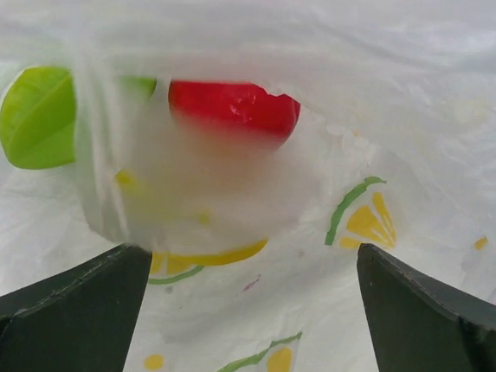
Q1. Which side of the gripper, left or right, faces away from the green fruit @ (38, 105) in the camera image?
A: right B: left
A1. A

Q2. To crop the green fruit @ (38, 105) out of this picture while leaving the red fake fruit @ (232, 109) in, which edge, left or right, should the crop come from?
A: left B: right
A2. A

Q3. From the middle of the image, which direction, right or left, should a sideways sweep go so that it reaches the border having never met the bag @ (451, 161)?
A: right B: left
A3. B

